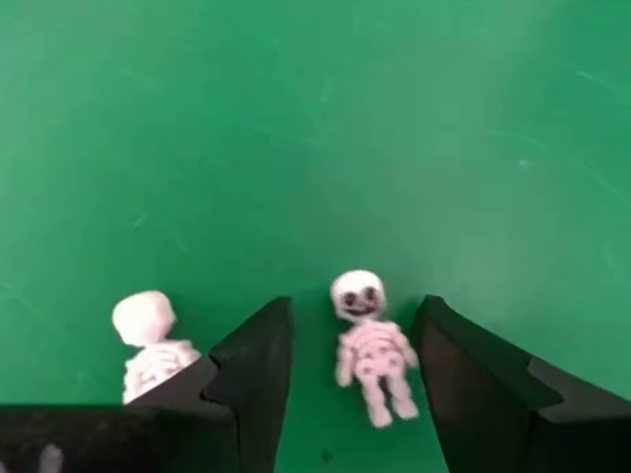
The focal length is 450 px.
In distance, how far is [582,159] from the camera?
118 millimetres

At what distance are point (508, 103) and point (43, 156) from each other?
0.119m

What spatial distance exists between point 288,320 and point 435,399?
3.4 cm

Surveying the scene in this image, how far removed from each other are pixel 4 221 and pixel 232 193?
0.055 m

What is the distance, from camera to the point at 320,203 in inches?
4.38

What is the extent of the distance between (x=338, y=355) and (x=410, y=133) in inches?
2.31

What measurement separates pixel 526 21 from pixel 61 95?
124mm

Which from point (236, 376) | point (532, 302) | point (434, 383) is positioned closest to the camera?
point (236, 376)

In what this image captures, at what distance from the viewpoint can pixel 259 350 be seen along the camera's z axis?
0.076 m

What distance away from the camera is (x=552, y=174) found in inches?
4.58

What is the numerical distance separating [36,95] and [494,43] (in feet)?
0.393

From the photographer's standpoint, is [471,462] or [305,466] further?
[305,466]

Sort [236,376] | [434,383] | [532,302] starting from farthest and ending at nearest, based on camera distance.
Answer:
[532,302], [434,383], [236,376]

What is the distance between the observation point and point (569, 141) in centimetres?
11.8

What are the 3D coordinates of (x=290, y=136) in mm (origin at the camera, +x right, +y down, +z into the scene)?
(-6, -25, 113)

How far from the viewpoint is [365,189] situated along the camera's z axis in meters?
0.112

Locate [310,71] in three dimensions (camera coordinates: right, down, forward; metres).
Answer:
(-0.001, -0.043, 0.116)

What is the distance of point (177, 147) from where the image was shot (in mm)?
111

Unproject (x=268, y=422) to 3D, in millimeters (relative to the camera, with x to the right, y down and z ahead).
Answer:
(-8, 32, 77)

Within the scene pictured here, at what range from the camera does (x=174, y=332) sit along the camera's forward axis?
0.342 ft

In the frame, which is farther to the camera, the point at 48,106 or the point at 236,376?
the point at 48,106

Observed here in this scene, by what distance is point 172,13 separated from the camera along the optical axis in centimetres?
11.6

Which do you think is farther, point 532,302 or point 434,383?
point 532,302
